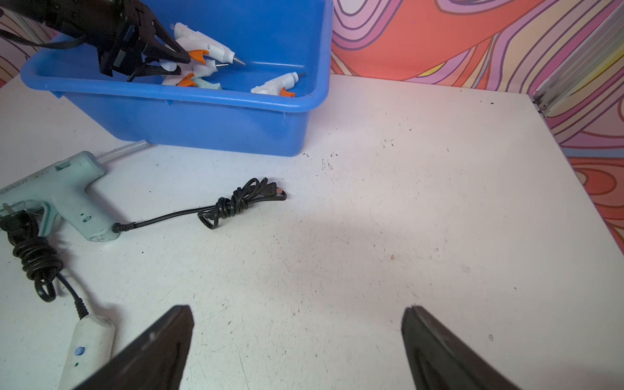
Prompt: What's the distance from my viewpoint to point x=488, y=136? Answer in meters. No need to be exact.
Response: Roughly 0.41 meters.

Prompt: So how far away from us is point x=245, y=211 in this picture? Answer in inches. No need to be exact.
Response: 13 inches, roughly.

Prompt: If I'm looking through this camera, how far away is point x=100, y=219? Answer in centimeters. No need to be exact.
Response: Approximately 29 centimeters.

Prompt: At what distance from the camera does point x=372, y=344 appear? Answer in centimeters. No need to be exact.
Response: 25 centimeters or so.

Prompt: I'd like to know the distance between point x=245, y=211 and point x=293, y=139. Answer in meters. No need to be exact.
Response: Just about 0.12 meters.

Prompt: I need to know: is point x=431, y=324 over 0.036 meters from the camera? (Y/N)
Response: Y.

